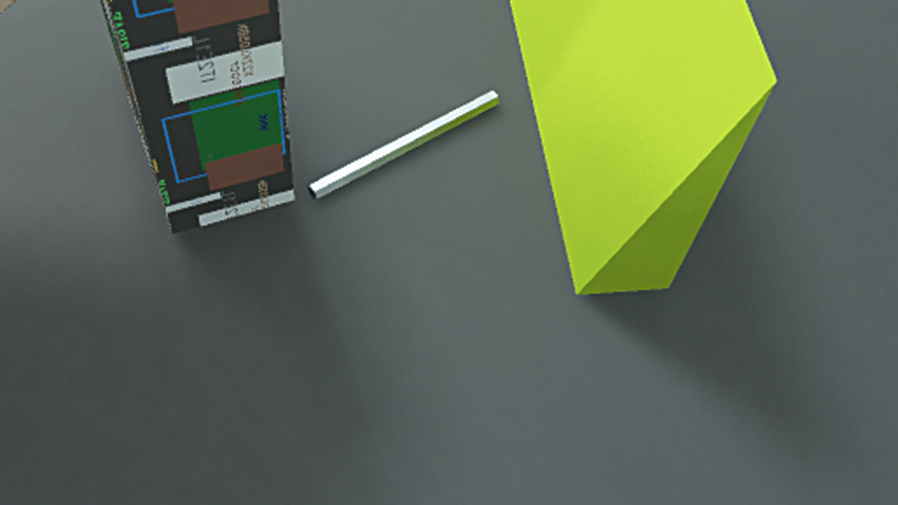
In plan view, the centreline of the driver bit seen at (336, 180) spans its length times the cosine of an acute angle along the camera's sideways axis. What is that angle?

36 degrees

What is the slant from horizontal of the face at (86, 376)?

0 degrees

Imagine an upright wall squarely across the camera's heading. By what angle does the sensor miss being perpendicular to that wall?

33 degrees

